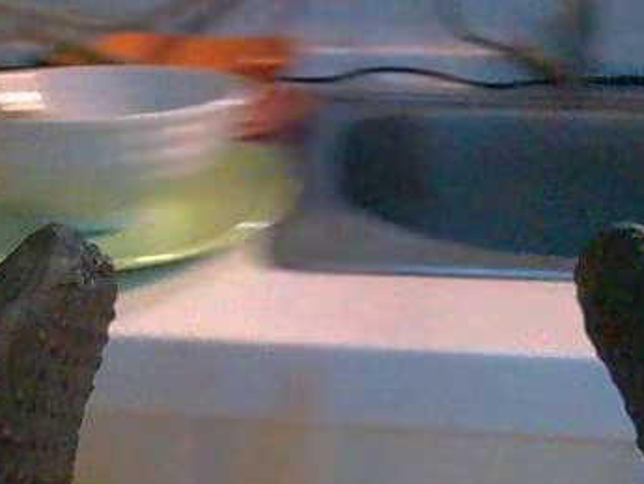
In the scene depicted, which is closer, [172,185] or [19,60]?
[172,185]

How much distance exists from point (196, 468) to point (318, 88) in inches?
19.43

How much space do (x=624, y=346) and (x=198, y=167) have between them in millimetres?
288

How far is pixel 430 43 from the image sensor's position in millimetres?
753

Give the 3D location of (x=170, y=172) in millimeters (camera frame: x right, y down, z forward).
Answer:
(-70, -32, 345)

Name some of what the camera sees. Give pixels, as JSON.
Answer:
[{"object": "green plate", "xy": [167, 221]}]

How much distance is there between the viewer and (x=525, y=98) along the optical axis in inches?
28.75

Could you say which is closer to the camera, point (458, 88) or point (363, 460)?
point (363, 460)

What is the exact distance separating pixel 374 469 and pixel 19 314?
25.9cm

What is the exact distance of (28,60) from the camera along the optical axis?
2.449ft

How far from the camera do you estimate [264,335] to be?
29.7cm

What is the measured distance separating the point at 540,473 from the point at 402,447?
5.7 cm

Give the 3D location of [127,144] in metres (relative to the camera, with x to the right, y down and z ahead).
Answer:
(-0.083, -0.042, 0.318)

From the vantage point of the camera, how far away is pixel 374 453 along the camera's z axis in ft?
1.011

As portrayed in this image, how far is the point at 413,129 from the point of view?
683 millimetres

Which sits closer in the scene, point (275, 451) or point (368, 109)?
point (275, 451)

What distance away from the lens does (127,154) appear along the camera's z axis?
322mm

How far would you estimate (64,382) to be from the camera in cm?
8.4
